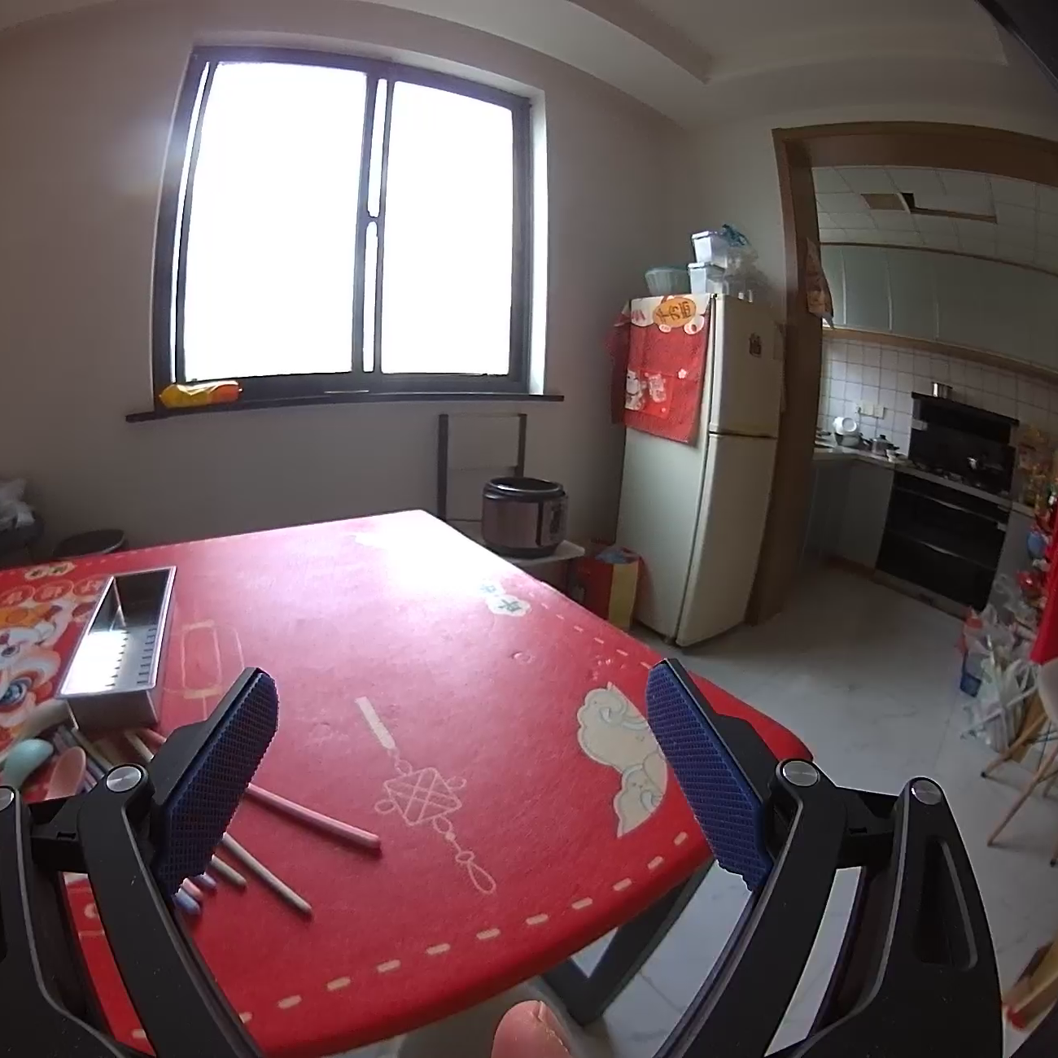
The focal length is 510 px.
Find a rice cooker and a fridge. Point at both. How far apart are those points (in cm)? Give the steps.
Rice cooker: at (522, 509), depth ≈ 152.2 cm
Fridge: at (693, 504), depth ≈ 169.6 cm
Offset in the image plane ≈ 66.9 cm
Depth offset = 169.6 - 152.2 = 17.4 cm
Total distance = √(offset in the image plane² + depth offset²) = √(66.9² + 17.4²) = 69.1 cm
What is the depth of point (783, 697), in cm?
151.3
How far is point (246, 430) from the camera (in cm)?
142.9
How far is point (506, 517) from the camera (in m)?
1.543
